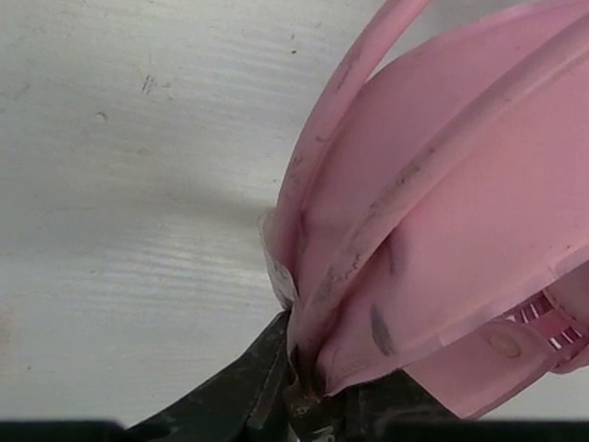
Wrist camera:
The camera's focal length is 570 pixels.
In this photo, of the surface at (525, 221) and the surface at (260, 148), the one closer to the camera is the surface at (525, 221).
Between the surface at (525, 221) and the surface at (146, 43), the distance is 6 inches.
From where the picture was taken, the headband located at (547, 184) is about 3 inches away.
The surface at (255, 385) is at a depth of 4 inches.
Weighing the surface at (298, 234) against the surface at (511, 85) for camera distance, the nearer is the surface at (511, 85).
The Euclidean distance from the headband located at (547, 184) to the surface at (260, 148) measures 6 inches.
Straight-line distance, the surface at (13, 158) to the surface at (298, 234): 5 inches.
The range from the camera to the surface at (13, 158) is 8 inches.
